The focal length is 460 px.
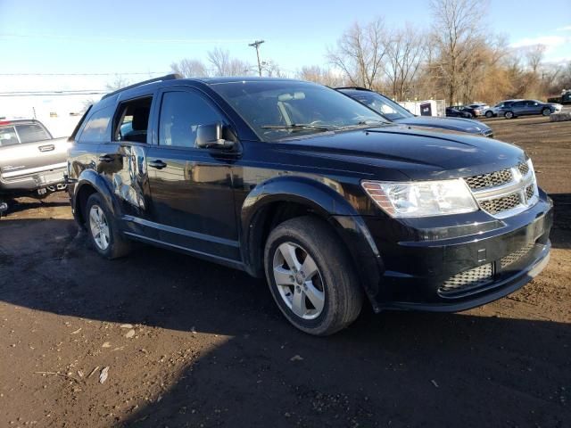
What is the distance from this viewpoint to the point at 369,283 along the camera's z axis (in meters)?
2.83

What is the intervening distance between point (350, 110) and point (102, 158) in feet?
9.18

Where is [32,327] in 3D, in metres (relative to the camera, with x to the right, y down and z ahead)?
(-2.20, 0.99, 4.02)

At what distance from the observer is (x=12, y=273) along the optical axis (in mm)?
5562

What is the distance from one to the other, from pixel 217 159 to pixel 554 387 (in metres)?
2.69

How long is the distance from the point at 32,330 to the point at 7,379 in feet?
2.63

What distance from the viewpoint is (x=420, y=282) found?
2.69m

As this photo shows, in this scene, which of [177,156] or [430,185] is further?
[177,156]

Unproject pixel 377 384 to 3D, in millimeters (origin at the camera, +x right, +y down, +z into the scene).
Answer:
(539, 998, 2699)

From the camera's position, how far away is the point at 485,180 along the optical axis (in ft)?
9.34

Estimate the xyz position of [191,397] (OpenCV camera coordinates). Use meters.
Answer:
(-0.56, 1.10, 2.76)

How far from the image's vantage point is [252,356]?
3145 mm

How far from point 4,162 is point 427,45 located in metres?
59.0

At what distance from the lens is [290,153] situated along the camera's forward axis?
3193 mm

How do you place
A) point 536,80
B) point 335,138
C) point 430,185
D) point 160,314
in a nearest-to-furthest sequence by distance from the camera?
point 430,185 → point 335,138 → point 160,314 → point 536,80

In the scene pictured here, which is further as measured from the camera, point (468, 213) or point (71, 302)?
point (71, 302)

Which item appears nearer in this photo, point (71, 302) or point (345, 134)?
point (345, 134)

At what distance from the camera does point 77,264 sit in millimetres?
5648

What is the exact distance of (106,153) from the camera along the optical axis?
199 inches

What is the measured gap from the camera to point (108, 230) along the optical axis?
5422mm

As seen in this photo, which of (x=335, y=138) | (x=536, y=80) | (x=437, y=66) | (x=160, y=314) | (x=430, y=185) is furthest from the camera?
(x=536, y=80)

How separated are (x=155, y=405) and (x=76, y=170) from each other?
3.98 meters

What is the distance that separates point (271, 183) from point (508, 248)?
1570mm
